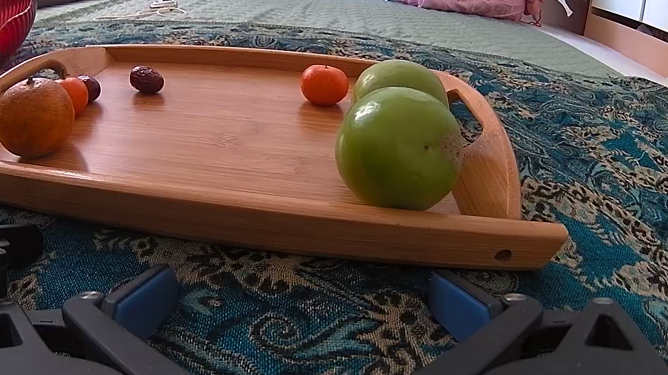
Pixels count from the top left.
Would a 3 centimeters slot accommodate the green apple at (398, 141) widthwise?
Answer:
nope
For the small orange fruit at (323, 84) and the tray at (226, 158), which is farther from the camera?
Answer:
small orange fruit
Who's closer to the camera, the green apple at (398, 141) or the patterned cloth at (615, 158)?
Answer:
green apple
